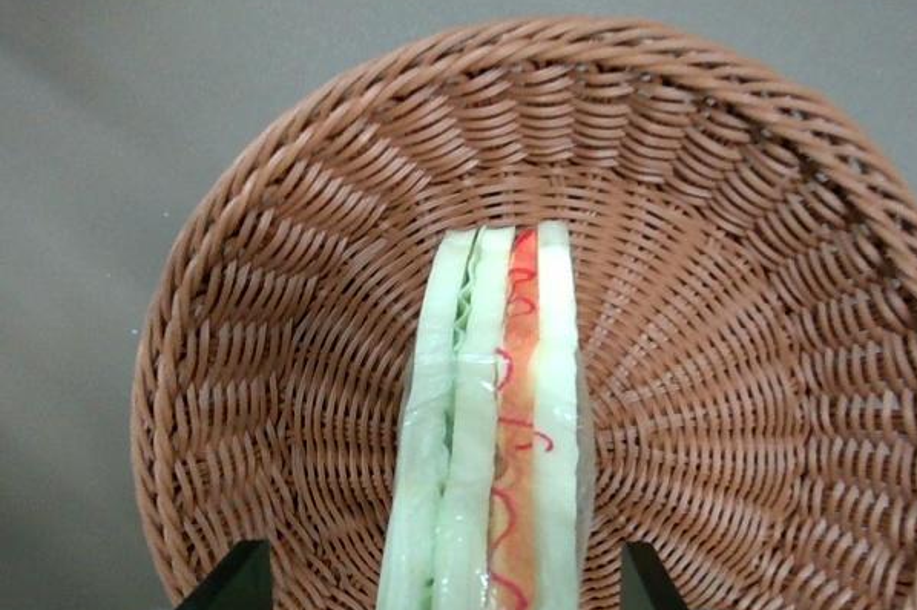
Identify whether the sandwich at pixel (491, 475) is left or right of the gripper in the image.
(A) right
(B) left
A
